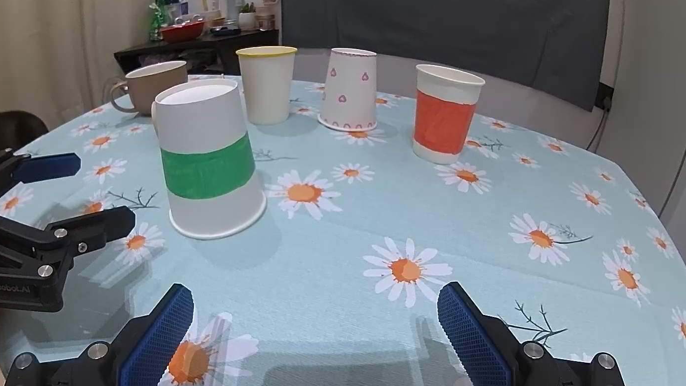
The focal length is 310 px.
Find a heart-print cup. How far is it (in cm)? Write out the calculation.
Pixel: (349, 89)
Edges: (324, 86), (376, 94)
Span in pixels = √((376 − 324)² + (94 − 86)²) = 53 px
Real span ≈ 6.1 cm
Distance from the camera = focal length × real span / span in pixels = 310 × 6.1 / 53 = 35.7 cm
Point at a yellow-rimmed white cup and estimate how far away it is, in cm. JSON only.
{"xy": [267, 84], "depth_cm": 33.0}
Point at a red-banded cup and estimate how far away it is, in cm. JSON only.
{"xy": [446, 114], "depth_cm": 25.7}
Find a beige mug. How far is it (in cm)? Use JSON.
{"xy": [153, 87], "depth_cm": 37.0}
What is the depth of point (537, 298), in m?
0.151
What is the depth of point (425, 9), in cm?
77.7
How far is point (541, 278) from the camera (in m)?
0.164
